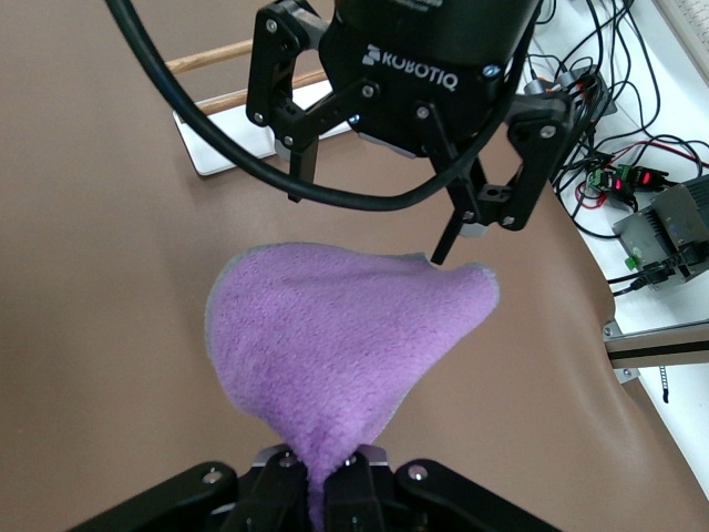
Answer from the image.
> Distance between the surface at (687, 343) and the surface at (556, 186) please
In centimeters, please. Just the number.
29.4
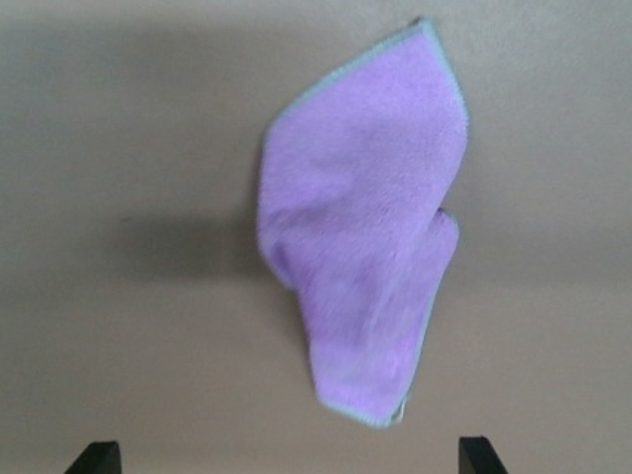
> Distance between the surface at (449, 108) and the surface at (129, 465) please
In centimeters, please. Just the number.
29.2
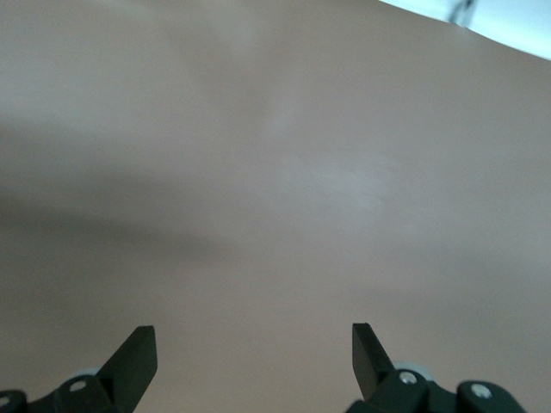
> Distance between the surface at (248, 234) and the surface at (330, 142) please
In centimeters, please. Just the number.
18.0
